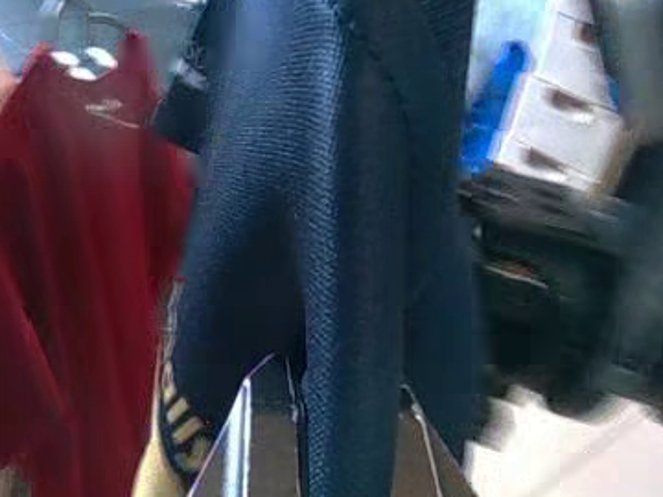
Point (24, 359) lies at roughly 54.0 cm from the camera.
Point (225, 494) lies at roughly 7.0 cm from the camera.
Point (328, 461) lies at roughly 7.0 cm from the camera.
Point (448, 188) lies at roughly 8.0 cm from the camera.
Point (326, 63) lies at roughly 7.6 cm from the camera.
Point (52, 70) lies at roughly 53.9 cm from the camera.
